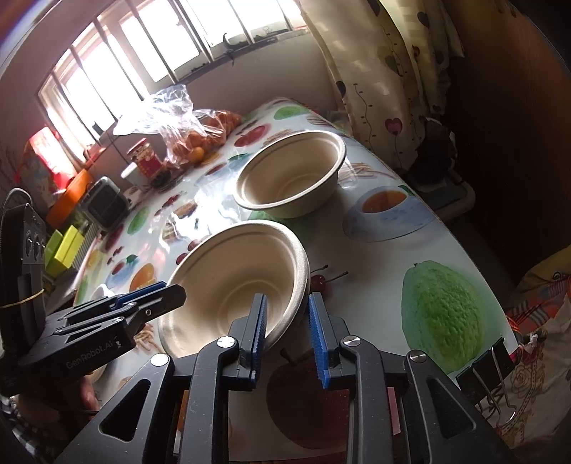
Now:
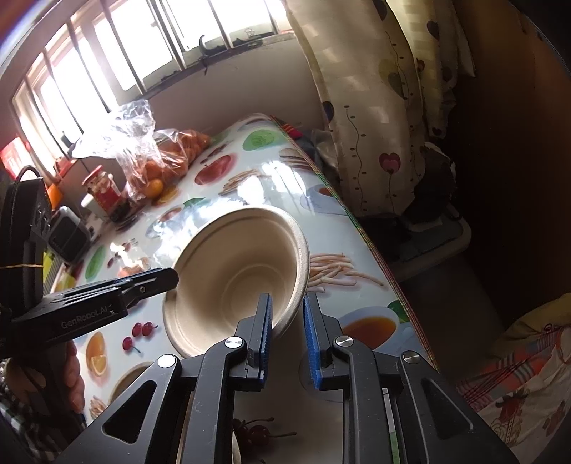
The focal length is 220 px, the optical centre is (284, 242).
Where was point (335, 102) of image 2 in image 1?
[346, 81]
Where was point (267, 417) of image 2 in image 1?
[322, 267]
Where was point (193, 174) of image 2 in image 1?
[232, 142]
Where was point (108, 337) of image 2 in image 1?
[159, 264]
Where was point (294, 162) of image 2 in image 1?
[320, 122]
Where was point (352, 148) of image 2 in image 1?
[362, 116]
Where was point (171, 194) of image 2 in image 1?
[213, 157]
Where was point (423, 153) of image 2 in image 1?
[422, 121]
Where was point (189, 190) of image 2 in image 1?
[230, 152]
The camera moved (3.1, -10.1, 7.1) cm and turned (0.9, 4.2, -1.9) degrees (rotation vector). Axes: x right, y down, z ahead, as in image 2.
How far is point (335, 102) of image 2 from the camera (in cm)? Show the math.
Same point in image 1: (346, 81)
Lens distortion: too large to triangulate
Estimated depth: about 33.2 cm
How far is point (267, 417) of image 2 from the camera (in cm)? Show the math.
Same point in image 1: (322, 267)
Lens distortion: too large to triangulate
Estimated depth: about 12.2 cm
